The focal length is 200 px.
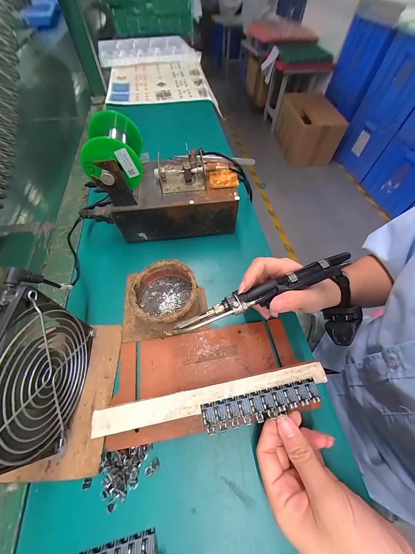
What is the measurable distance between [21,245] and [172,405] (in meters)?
0.360

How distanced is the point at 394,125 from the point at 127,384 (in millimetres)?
2071

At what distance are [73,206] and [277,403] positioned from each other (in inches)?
17.29

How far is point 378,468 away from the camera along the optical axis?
275 millimetres

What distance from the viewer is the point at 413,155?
1.261 metres

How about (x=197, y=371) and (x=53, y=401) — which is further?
(x=197, y=371)

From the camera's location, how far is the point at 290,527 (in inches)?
5.59

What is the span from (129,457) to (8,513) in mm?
106

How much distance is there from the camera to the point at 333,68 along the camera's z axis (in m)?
1.786

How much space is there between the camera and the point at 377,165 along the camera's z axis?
4.857 feet

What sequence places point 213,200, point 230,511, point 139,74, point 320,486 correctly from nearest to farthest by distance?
point 320,486 < point 230,511 < point 213,200 < point 139,74

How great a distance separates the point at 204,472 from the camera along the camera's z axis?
0.633 feet

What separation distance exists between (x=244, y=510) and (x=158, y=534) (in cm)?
7.5

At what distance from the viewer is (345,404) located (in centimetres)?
31.8

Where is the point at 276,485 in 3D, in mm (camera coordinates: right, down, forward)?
(54, 164, 161)

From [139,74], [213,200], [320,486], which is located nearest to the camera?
[320,486]

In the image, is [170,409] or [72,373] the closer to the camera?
[170,409]

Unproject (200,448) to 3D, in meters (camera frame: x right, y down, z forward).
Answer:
(-0.007, 0.169, 0.202)

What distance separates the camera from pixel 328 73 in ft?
5.981

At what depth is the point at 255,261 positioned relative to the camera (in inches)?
8.63

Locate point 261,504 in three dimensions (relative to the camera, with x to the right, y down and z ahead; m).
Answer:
(0.048, 0.202, 0.182)

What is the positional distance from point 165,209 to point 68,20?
0.595 m

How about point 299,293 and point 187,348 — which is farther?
point 187,348
